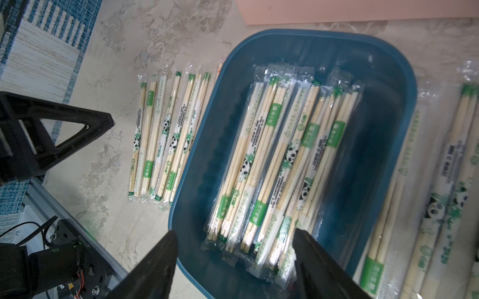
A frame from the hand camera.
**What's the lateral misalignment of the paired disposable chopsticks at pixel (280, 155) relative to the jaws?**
To be in line with the paired disposable chopsticks at pixel (280, 155), the fingertips should slide 5.1 cm to the right.

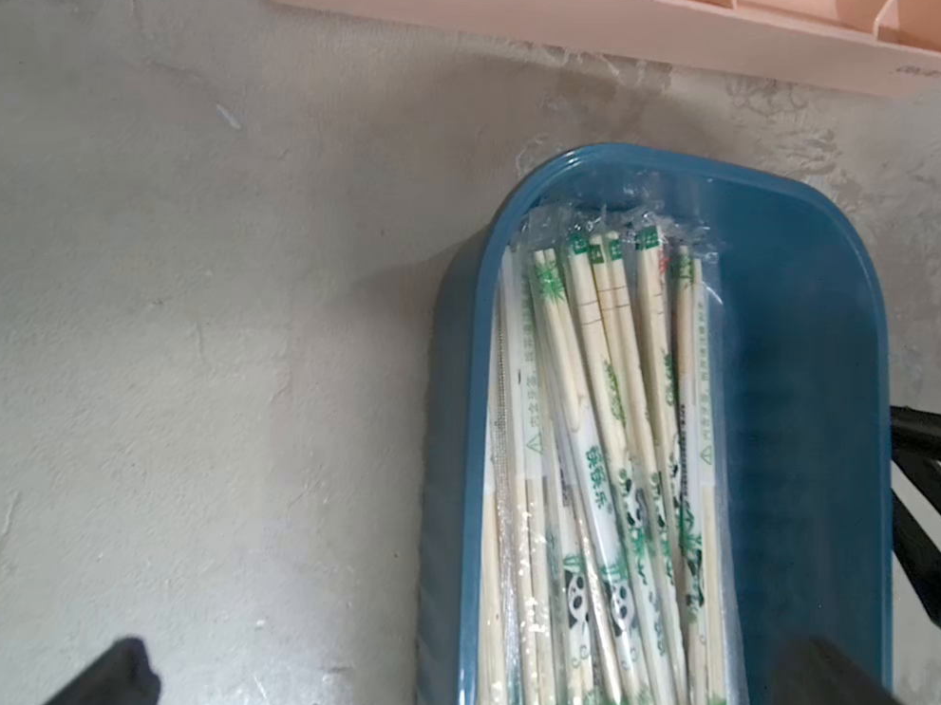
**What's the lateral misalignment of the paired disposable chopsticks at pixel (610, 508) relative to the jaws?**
To be in line with the paired disposable chopsticks at pixel (610, 508), the fingertips should slide 4.7 cm to the right.

